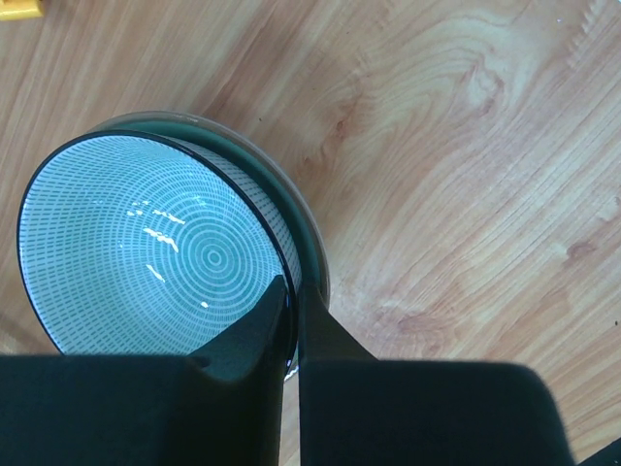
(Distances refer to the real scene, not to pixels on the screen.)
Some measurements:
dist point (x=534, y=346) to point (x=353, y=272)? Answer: About 9.4cm
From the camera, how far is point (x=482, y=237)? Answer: About 19.2cm
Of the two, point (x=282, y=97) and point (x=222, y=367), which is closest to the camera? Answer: Point (x=222, y=367)
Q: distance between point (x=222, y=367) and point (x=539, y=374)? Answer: About 19.1cm
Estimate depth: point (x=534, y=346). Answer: About 20.1cm
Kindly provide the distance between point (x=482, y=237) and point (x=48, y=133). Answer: About 23.3cm
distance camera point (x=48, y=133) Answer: About 22.7cm
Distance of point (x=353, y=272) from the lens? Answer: About 21.1cm
